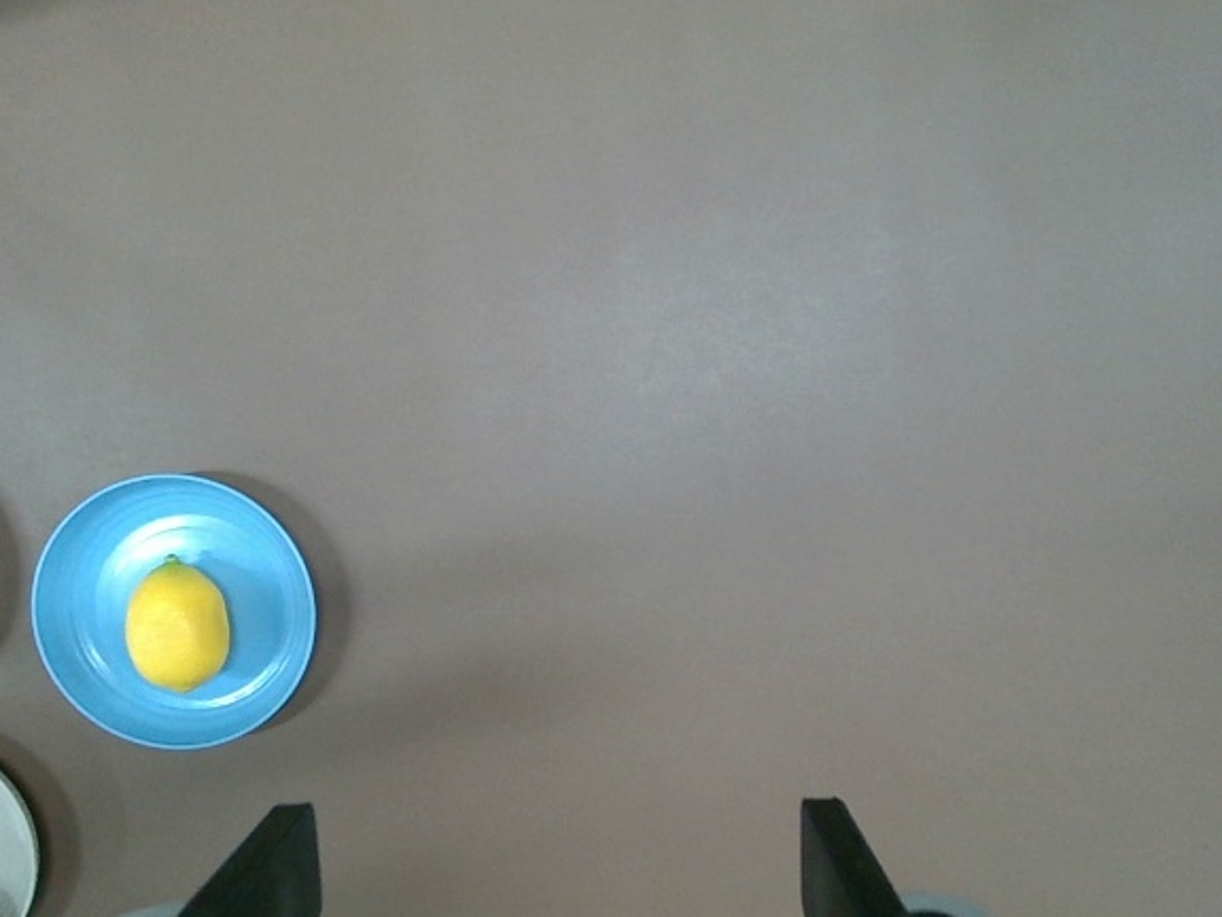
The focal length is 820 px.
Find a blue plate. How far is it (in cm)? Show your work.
Position in the image: (141, 521)
Endpoints: (32, 612), (315, 612)
Size in pixels = 315 - 32 = 283 px
Physical size: about 19.9 cm
Depth = focal length * physical size / size in pixels = 820 * 19.9 / 283 = 57.7 cm
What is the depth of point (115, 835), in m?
0.620
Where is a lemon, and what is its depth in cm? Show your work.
Position in the image: (175, 616)
Endpoints: (136, 587), (218, 670)
Size in pixels = sqrt((218 - 136)^2 + (670 - 587)^2) = 117 px
Physical size: about 7.8 cm
Depth = focal length * physical size / size in pixels = 820 * 7.8 / 117 = 54.7 cm
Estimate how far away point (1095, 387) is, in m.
0.606
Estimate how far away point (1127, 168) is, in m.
0.591
